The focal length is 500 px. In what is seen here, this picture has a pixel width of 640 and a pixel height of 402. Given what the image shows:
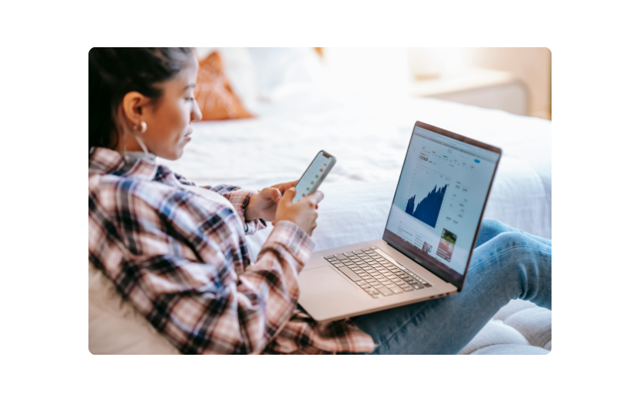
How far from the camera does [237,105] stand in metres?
2.00

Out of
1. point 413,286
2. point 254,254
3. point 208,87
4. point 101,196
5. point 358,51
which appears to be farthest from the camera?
point 358,51

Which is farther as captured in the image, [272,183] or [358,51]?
[358,51]

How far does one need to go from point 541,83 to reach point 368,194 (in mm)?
2410

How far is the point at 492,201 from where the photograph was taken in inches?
51.3

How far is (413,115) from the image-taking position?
1.97 m

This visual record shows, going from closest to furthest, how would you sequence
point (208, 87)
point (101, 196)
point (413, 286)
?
point (101, 196) < point (413, 286) < point (208, 87)

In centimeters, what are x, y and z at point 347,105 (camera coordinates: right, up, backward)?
(12, 41, -216)

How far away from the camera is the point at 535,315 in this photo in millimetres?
1114

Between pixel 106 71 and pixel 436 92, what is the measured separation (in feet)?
8.27

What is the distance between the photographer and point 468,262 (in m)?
0.78

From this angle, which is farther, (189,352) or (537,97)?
(537,97)

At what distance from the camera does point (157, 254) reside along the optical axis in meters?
0.63

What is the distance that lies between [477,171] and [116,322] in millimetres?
583

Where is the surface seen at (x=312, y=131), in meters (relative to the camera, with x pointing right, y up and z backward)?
(-0.03, 0.25, -1.82)

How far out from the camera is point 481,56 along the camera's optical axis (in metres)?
3.21

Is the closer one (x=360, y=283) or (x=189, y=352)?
(x=189, y=352)

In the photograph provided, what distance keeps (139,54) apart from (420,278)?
549 mm

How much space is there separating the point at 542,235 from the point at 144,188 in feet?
3.68

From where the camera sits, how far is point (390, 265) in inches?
35.2

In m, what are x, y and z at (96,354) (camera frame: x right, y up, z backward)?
(-0.33, -0.23, -0.75)

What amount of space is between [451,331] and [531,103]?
272 centimetres

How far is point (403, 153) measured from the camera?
1.54 m
